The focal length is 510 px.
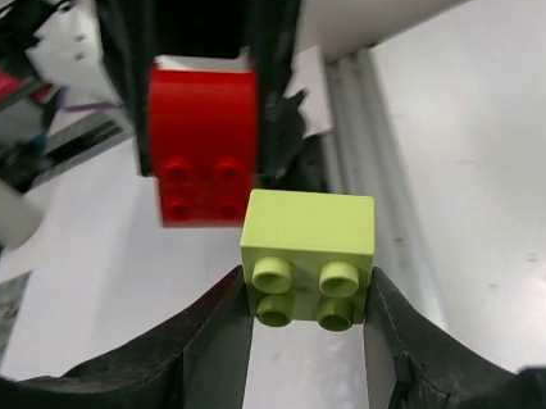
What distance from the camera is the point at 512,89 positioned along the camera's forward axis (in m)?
0.51

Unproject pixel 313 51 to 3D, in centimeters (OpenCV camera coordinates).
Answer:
(6.1, -22.5, 74.4)

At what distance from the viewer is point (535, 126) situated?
1.541ft

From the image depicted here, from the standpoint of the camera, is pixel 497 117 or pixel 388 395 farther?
pixel 497 117

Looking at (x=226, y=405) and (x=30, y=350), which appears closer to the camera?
(x=226, y=405)

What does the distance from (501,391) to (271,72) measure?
6.19 inches

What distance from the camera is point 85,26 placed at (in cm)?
48.3

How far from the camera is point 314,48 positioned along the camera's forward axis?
747 millimetres

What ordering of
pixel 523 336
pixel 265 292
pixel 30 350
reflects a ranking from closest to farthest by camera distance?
1. pixel 265 292
2. pixel 523 336
3. pixel 30 350

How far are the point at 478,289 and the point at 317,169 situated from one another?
24.3 centimetres

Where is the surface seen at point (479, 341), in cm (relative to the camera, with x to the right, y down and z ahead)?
(16.3, 10.8, 38.0)

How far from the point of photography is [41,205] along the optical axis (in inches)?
36.06

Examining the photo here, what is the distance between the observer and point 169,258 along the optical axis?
0.64m

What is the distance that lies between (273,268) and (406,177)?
1.413 feet

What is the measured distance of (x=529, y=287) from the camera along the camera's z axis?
0.38m

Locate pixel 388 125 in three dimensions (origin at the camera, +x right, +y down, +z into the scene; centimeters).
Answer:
(13.6, -9.3, 58.1)

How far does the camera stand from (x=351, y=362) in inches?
16.60

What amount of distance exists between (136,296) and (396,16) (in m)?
0.52

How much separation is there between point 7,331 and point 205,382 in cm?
75.2

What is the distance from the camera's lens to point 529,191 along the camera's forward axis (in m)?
0.43

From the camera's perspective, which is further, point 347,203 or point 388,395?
point 347,203

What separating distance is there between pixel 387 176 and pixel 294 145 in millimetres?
126

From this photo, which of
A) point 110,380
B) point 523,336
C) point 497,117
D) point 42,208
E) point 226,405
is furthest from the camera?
point 42,208
